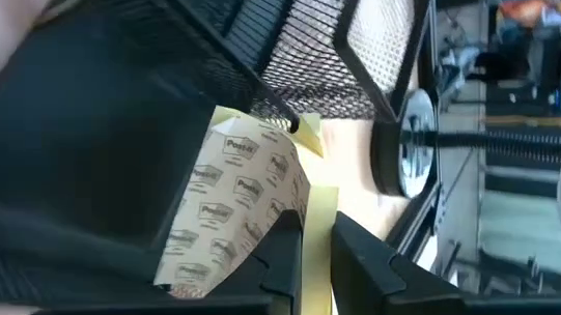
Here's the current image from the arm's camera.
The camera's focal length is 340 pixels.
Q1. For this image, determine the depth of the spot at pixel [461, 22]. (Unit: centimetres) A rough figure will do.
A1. I'd estimate 277 centimetres.

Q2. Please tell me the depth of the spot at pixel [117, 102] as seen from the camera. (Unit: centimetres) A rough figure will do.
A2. Close to 15 centimetres.

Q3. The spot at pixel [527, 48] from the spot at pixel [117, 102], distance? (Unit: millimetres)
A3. Somewhere around 3265 millimetres.

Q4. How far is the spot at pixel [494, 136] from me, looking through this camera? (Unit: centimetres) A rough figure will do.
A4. Around 36 centimetres.

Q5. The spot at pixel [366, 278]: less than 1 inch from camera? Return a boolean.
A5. False

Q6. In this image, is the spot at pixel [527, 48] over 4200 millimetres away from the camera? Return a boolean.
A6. False

